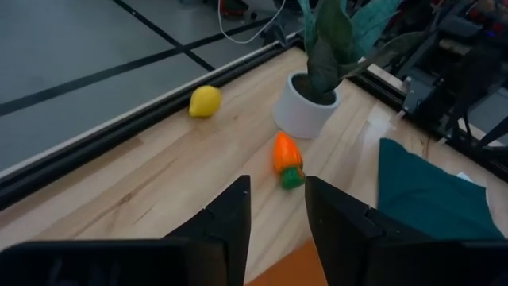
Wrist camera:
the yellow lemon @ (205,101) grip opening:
4.5 centimeters
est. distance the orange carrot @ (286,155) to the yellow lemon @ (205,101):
14.4 centimeters
